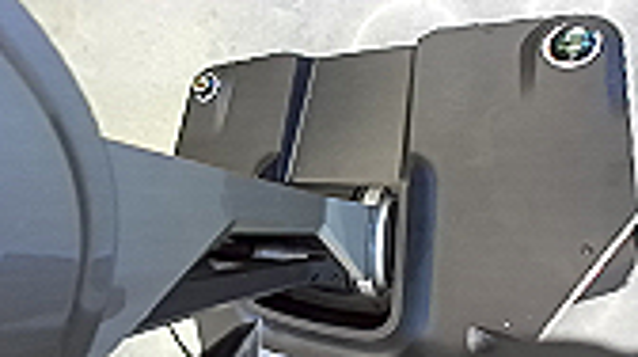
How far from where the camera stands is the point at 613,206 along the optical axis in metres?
0.339

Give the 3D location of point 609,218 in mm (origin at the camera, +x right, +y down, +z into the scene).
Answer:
(288, 39, 337)

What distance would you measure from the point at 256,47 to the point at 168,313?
879mm

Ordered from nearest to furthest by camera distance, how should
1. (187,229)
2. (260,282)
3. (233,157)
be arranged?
(187,229) → (260,282) → (233,157)

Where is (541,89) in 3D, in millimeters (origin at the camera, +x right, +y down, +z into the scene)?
(258, -104, 394)

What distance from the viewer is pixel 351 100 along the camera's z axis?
539mm

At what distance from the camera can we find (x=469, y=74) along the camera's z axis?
1.413ft

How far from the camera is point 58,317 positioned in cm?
10.2

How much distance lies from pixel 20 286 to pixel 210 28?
3.476 feet

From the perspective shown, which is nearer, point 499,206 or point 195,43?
point 499,206

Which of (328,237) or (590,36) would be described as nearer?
(328,237)

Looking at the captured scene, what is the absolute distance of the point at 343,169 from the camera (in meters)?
0.496

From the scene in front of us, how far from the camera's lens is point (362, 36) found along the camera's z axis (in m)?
0.805

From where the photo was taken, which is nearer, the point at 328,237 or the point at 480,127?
the point at 328,237

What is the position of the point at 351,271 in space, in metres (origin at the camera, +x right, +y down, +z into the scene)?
(0.031, 0.087, 0.322)

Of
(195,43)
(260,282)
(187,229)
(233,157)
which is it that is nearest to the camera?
(187,229)

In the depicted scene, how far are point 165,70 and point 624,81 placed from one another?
1091 mm

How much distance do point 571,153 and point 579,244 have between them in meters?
0.097

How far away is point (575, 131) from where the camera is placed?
0.370 metres

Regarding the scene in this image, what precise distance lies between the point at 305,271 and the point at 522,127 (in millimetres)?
299

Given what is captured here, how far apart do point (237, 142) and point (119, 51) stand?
2.977 feet

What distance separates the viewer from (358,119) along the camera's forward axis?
0.519 m

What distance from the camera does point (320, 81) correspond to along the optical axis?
579mm
